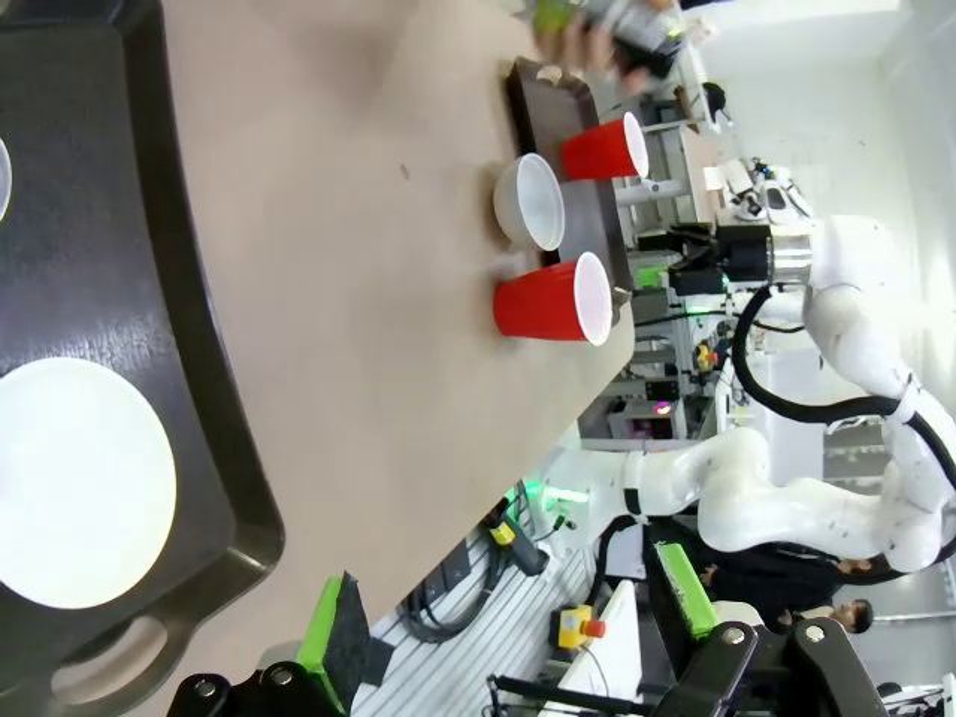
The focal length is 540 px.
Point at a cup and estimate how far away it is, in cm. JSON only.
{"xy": [559, 302], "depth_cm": 53.4}
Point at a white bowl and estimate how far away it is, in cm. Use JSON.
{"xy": [526, 230], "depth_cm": 56.5}
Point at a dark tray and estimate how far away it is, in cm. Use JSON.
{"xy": [100, 272], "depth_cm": 24.6}
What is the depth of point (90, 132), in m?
0.234
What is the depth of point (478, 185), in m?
0.576
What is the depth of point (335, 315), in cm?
40.1
